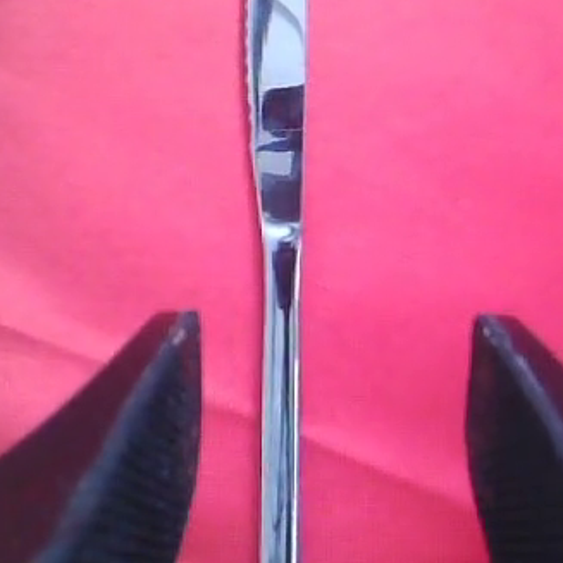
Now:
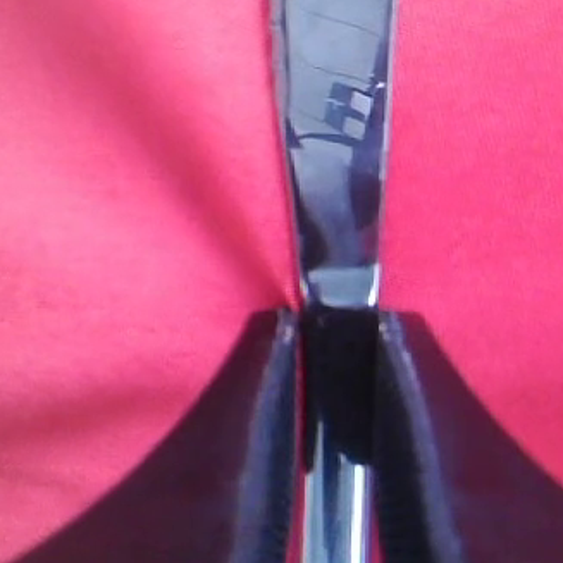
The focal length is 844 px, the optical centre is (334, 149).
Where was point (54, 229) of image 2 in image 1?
[109, 199]
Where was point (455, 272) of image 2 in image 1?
[321, 235]
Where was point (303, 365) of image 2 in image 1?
on the gripper
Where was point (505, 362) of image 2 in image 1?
[346, 287]
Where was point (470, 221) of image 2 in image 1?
[330, 207]
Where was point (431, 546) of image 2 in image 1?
on the gripper
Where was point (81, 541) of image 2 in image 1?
on the gripper
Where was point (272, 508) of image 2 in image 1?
on the gripper
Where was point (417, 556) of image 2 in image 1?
on the gripper
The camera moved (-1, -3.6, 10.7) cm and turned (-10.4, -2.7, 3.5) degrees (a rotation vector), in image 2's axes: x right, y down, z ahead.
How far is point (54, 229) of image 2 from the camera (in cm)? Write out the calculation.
Match in image 1: (109, 199)
Lens distortion: small
Corrected for the turn = (109, 199) rotated by (10.4, 2.7, -3.5) degrees = (149, 58)
Parallax in y = 58 − 229 = -171 px
Pixels from centre = 58 − 149 = -91 px
Depth = (focal length × move down − pixels from centre × move ahead) ÷ parallax = (844 × (-3.6) − (-91) × 10.7) ÷ (-171) = (-3038.4 − (-973.7)) ÷ (-171) = -2064.7 ÷ (-171) = 12.1 cm
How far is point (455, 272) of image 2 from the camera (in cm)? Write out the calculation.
Match in image 1: (321, 235)
Lens distortion: small
Corrected for the turn = (321, 235) rotated by (10.4, 2.7, -3.5) degrees = (361, 81)
Parallax in y = 81 − 272 = -191 px
Pixels from centre = 81 − 149 = -68 px
Depth = (focal length × move down − pixels from centre × move ahead) ÷ parallax = (844 × (-3.6) − (-68) × 10.7) ÷ (-191) = (-3038.4 − (-727.6)) ÷ (-191) = -2310.8 ÷ (-191) = 12.1 cm
